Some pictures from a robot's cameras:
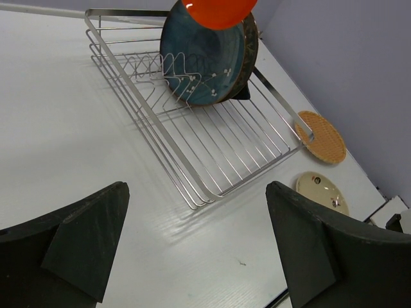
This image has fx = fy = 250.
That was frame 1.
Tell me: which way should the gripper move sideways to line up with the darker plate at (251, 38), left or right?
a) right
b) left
a)
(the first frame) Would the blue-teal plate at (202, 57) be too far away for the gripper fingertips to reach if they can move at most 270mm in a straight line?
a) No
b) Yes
b)
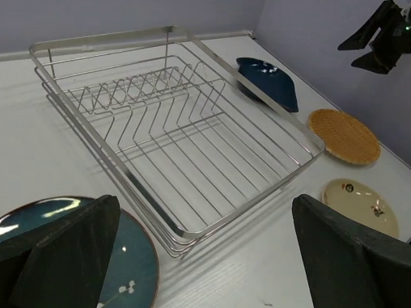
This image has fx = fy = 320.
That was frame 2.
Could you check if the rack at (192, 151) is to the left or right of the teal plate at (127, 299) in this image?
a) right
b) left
a)
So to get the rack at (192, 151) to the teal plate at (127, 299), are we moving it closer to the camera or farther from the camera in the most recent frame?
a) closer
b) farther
a)
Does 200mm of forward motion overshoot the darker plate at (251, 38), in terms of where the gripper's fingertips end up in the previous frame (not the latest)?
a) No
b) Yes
a)
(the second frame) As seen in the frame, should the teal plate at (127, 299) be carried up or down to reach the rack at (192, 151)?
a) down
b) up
b)
